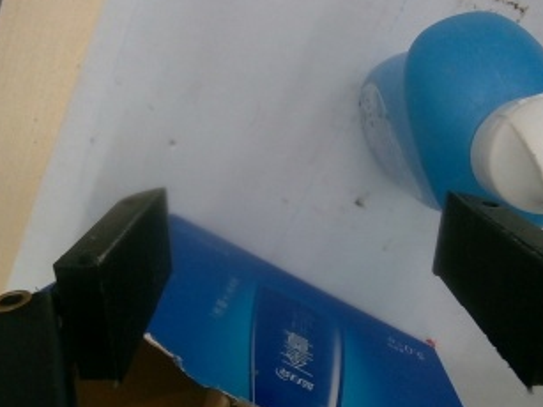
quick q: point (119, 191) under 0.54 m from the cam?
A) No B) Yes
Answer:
B
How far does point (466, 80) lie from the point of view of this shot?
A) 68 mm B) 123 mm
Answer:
B
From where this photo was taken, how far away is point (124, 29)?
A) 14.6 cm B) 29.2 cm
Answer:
B
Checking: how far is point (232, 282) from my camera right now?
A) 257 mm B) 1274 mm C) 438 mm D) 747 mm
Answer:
A
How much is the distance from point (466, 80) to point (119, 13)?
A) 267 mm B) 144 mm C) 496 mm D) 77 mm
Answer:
A
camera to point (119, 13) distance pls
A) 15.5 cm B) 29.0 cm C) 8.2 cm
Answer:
B
